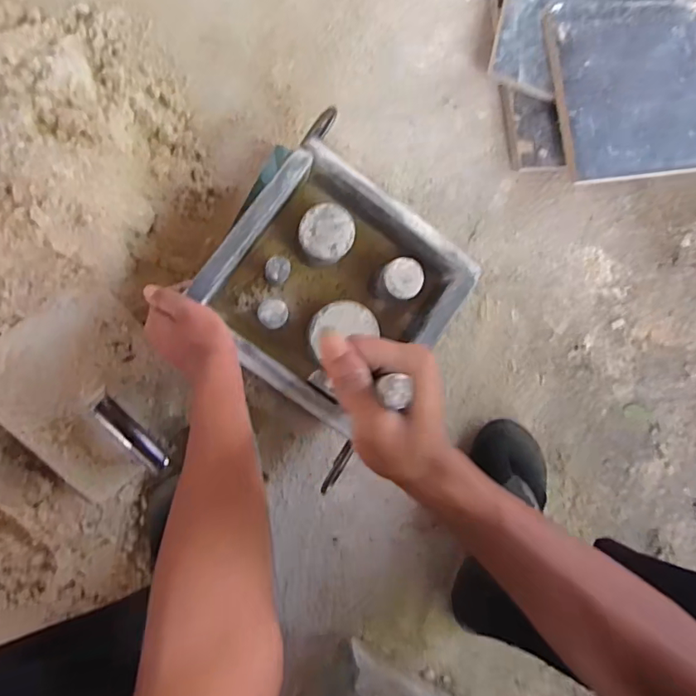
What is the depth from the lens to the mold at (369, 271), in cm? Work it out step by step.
Edge pixels: (408, 208), (248, 373)
Actual size across the line of sight ≈ 26.1 cm
Size in pixels = √((408 - 248)² + (373 - 208)²) = 230 px
Focal length ≈ 520 px
Distance = focal length · actual size / size in pixels = 520 · 26.1 / 230 = 59.0 cm
